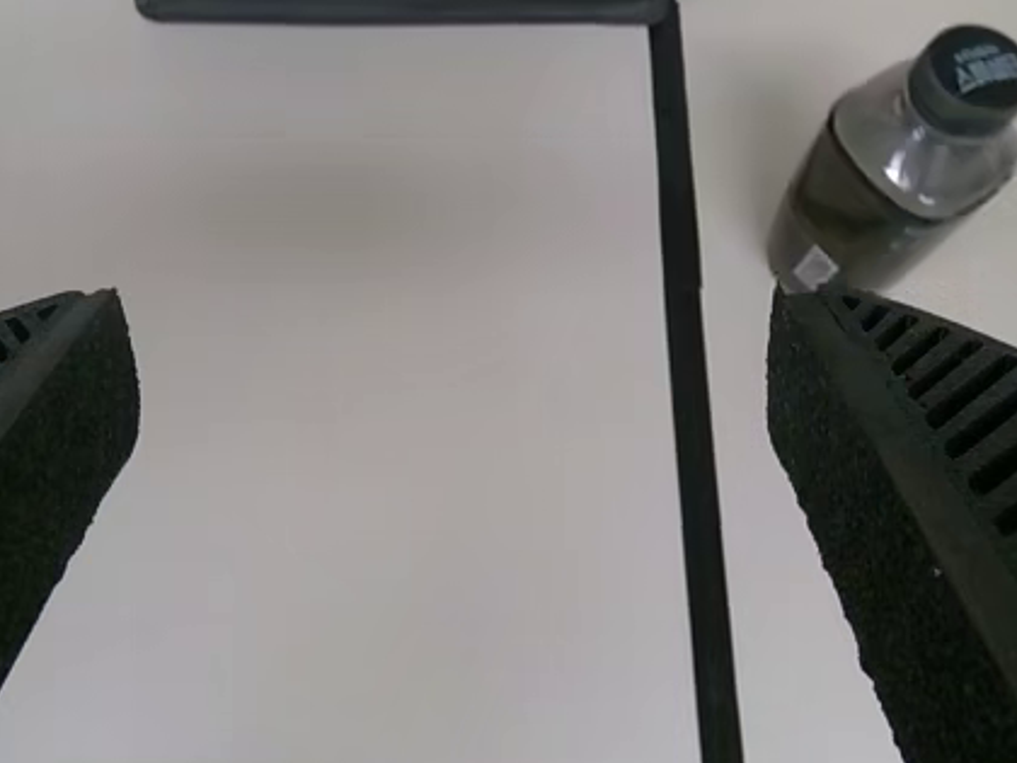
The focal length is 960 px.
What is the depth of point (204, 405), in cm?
43.6
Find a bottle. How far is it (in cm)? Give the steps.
Location: (914, 151)
Edge pixels: (841, 96), (951, 226)
Size in pixels = sqrt((951 - 841)^2 + (226 - 96)^2) = 170 px
True size: about 6.6 cm
Distance = focal length * true size / size in pixels = 960 * 6.6 / 170 = 37.3 cm
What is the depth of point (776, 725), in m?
0.391
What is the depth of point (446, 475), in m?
0.427
